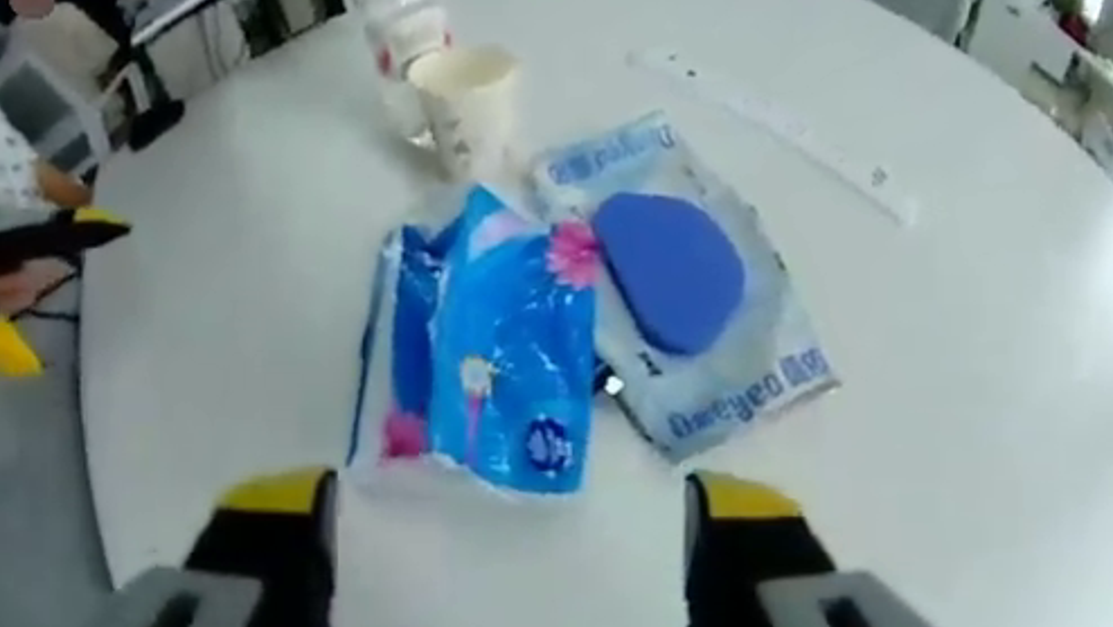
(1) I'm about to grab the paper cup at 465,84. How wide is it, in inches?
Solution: 2.1 in
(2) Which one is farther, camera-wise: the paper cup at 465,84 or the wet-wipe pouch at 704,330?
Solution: The paper cup
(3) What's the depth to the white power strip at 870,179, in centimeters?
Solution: 28.5 cm
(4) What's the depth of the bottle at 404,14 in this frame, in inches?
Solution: 10.8 in
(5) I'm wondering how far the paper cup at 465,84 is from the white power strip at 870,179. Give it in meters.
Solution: 0.316 m
